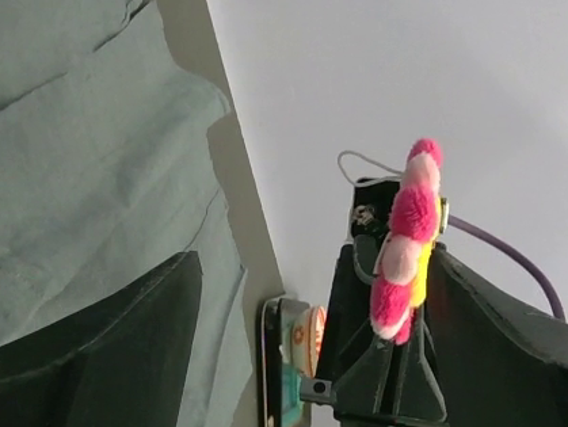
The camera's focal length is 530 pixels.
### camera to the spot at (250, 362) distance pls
Around 0.643 m.

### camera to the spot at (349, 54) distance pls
Around 0.615 m.

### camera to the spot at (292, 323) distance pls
Around 0.752 m.

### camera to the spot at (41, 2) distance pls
Around 0.275 m.

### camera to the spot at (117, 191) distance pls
Around 0.338 m.

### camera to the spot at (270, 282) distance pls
Around 0.791 m.

